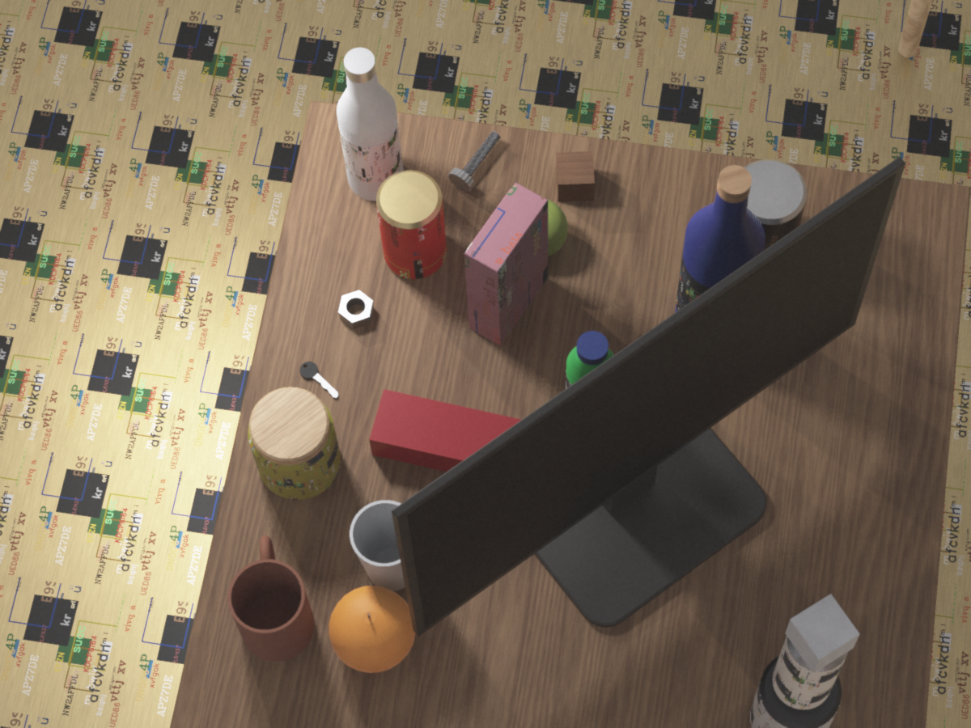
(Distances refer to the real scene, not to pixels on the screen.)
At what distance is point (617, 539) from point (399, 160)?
46.0 centimetres

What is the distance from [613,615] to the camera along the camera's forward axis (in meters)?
2.11

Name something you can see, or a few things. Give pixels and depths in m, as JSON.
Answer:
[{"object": "cube", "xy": [822, 633], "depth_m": 1.813}, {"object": "bottle", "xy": [367, 126], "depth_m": 2.174}]

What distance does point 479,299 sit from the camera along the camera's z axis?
2.17 metres

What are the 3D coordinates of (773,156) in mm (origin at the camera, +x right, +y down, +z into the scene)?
(413, -298, 3134)

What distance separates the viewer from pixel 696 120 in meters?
3.16

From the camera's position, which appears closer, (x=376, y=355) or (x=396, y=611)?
(x=396, y=611)

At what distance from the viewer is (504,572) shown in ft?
6.66

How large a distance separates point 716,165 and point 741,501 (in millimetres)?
384

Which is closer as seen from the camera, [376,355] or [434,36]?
[376,355]

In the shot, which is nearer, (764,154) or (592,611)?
(592,611)

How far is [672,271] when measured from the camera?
7.440 feet

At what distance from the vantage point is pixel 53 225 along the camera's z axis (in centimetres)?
311.5

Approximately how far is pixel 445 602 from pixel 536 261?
1.278ft

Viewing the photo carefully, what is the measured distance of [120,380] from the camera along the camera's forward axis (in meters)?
3.02

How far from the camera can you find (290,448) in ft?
6.84

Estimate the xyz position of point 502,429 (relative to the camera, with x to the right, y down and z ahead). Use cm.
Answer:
(1.6, 6.4, 215.5)

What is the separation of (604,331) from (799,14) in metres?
1.15
